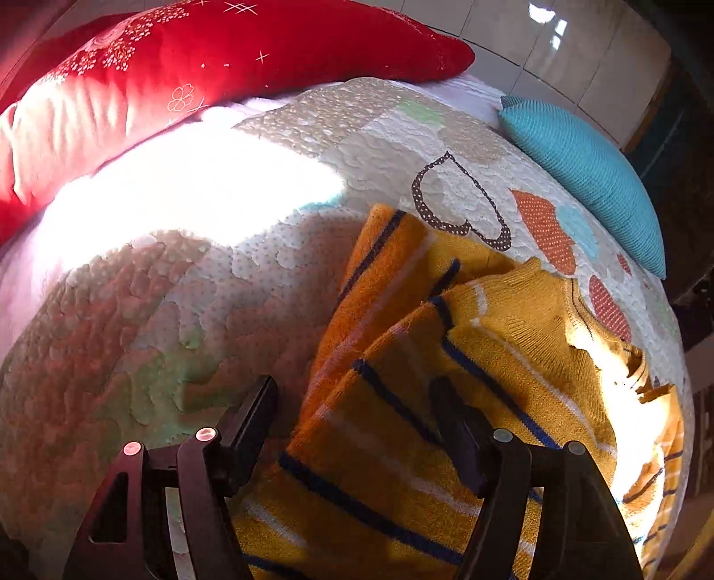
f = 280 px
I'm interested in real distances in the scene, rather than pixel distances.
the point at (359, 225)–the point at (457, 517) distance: 17.1 centimeters.
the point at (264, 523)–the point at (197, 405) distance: 5.9 centimeters.
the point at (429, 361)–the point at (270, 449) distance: 7.5 centimeters.
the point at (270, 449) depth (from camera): 10.0 centimeters.
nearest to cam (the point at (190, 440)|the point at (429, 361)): The point at (190, 440).
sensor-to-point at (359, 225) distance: 17.2 centimeters.
